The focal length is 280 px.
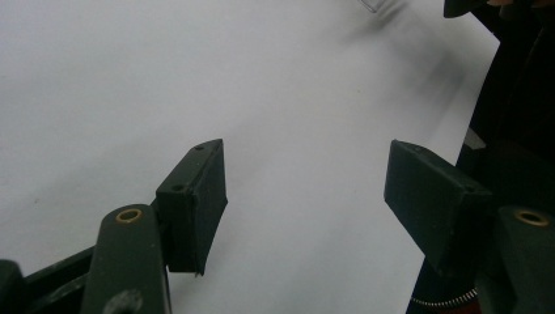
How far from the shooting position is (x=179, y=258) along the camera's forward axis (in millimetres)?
73

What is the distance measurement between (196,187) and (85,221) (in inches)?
3.45

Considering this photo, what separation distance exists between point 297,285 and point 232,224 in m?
0.05

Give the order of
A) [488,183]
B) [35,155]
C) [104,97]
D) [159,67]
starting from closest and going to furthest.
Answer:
[35,155] → [104,97] → [159,67] → [488,183]

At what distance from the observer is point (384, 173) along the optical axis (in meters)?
0.22

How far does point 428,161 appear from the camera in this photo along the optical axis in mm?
85

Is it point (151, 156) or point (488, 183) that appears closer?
point (151, 156)

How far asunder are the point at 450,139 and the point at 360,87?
110mm

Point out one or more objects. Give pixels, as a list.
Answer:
- clear holder [373,4]

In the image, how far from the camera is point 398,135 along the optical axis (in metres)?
0.24

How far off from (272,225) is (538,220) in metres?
0.12

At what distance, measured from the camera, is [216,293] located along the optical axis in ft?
0.45

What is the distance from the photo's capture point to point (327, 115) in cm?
21.9

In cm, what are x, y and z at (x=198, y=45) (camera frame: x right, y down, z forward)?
(-5.4, -7.7, 19.5)

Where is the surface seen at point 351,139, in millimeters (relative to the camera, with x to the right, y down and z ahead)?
(58, -13, 219)

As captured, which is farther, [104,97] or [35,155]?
[104,97]

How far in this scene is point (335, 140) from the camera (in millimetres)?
211

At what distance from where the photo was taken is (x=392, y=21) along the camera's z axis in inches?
12.93
